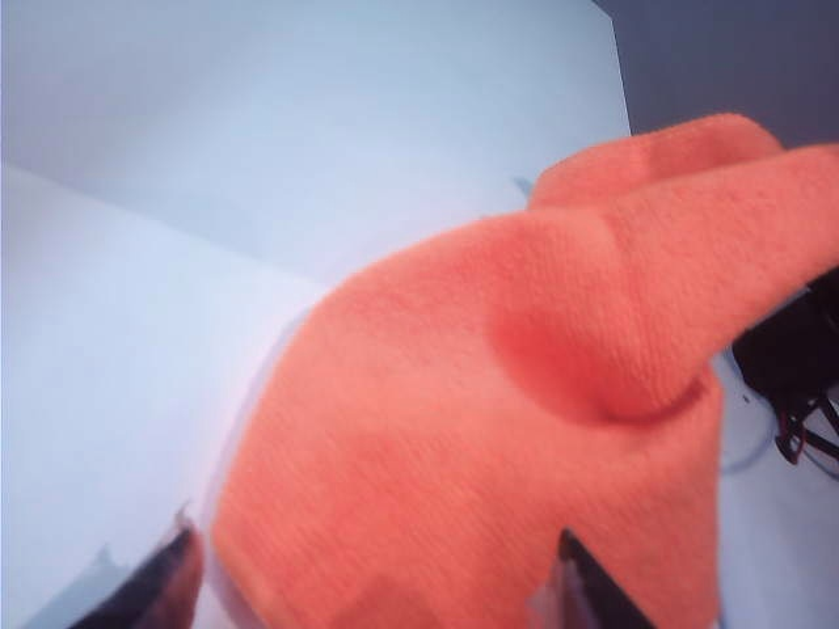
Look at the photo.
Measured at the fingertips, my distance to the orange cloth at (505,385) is 9.8 cm.
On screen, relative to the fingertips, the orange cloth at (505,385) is higher.
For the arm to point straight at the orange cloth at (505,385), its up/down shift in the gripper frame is 3.0 cm down.
